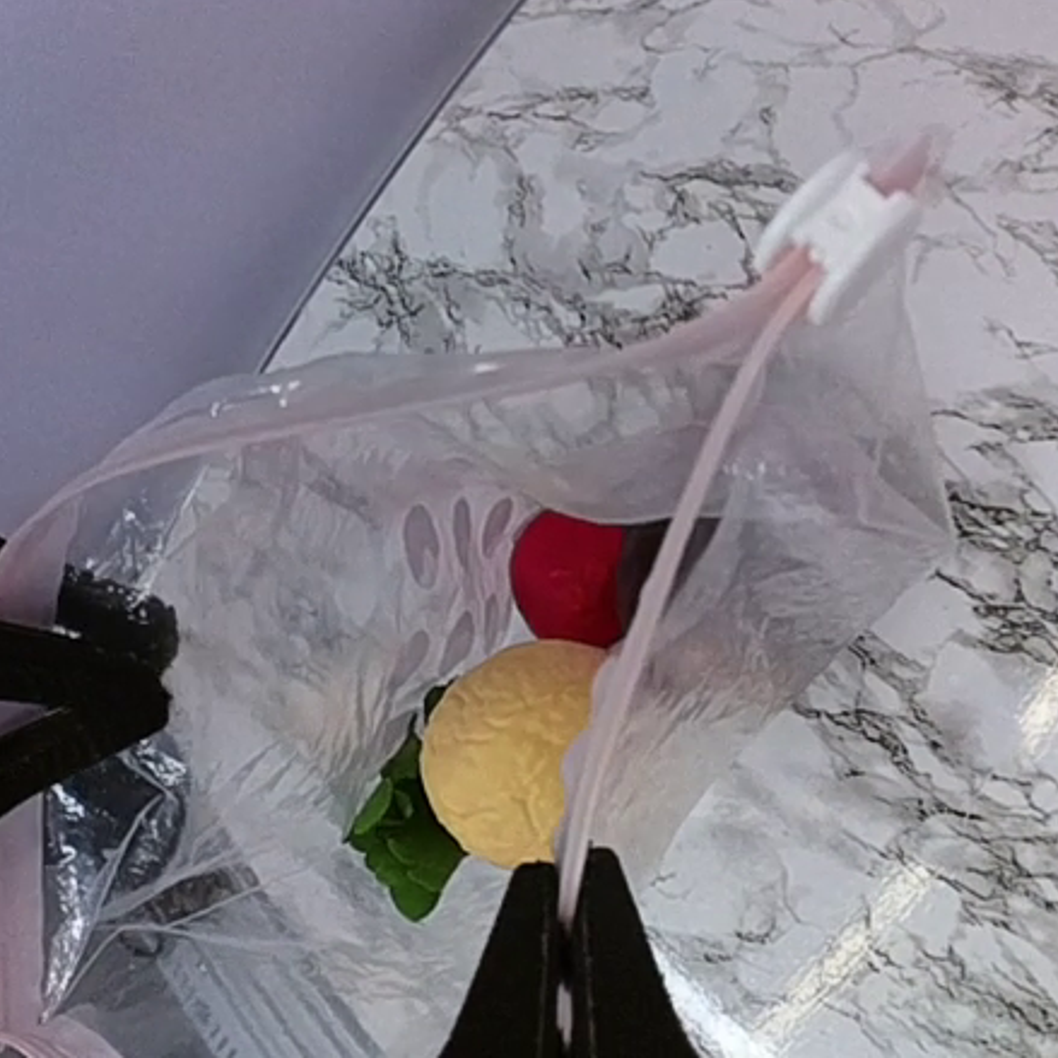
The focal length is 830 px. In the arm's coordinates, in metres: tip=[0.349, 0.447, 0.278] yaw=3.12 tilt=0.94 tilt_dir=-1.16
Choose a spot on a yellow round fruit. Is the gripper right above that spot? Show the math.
Yellow round fruit: pixel (502, 731)
Going straight down, the gripper lands at: (867, 793)
Error right in the picture ≈ -0.079 m
Error up in the picture ≈ 0.029 m
Picture right, in the arm's axes = (cos(yaw), sin(yaw)) = (cos(3.12), sin(3.12)) = (-1.000, 0.022)
Picture up, in the arm's axes = (-sin(yaw), cos(yaw)) = (-0.022, -1.000)
Move = error right × picture right + error up × picture up = -0.079 × (-1.000, 0.022) + 0.029 × (-0.022, -1.000) = (0.078, -0.031) m
Target = tip + move = (0.349, 0.447) + (0.078, -0.031) = (0.427, 0.416) m
Distance to move = √(0.078² + (-0.031)²) = 0.084 m
Lined up (within 0.02 m)? 0.084 ≥ 0.02, so no
